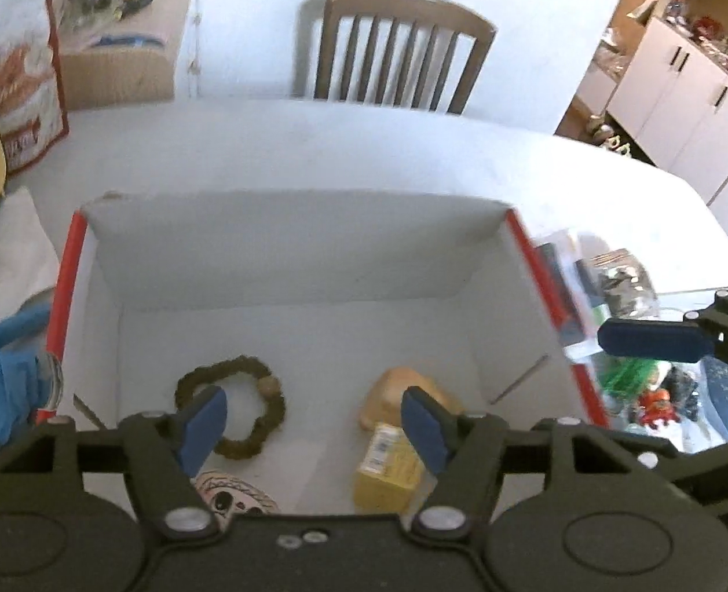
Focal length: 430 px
Query: Work out whether the point at (x=172, y=115) or the point at (x=470, y=470) is the more distant one.
Result: the point at (x=172, y=115)
Query: Give the pixel coordinates of the white cardboard box.
Result: (x=303, y=253)
